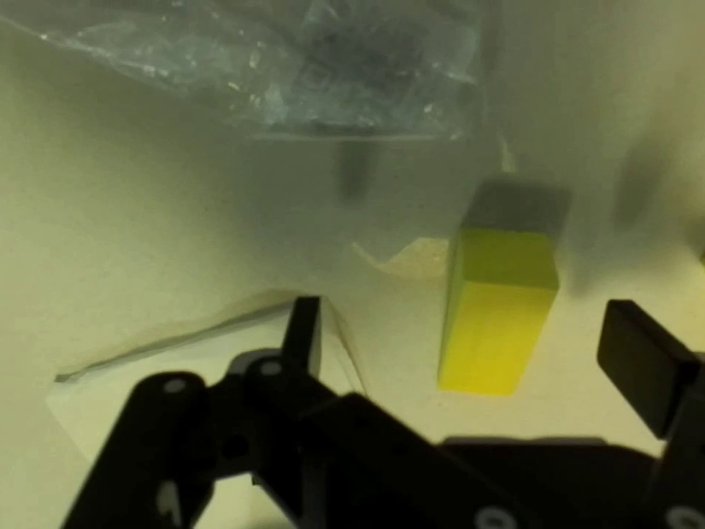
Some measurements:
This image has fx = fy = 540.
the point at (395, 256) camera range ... 19 cm.
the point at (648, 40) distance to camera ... 16 cm.
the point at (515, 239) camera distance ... 18 cm.
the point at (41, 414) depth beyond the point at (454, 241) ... 4 cm.
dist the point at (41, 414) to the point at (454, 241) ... 18 cm.
